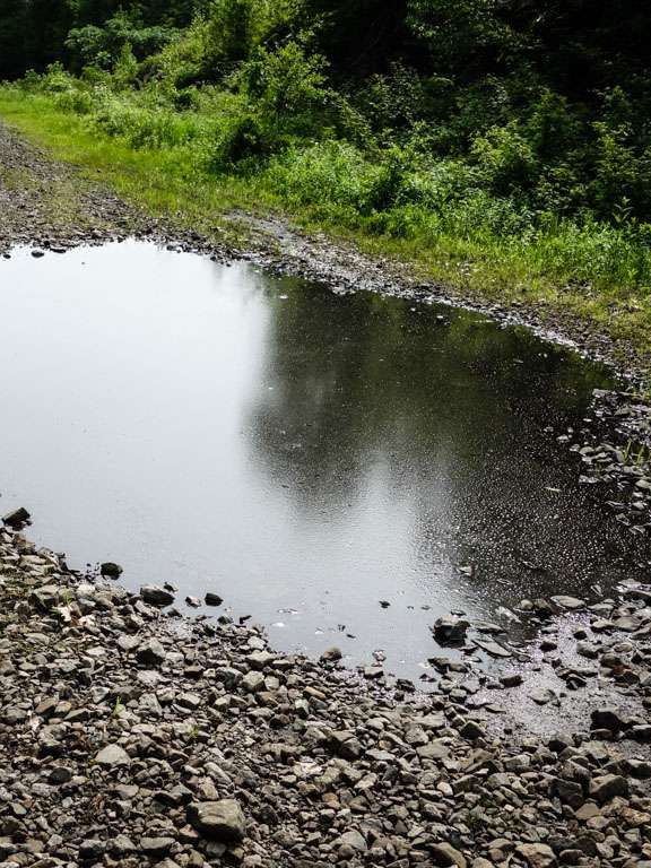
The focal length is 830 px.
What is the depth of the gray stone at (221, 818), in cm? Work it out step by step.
Opposite edges: (189, 819), (246, 820)
Real size: about 26.9 cm
Size in pixels = sqrt((246 - 189)^2 + (820 - 819)^2) = 57 px
Depth = focal length * real size / size in pixels = 830 * 26.9 / 57 = 391.7 cm
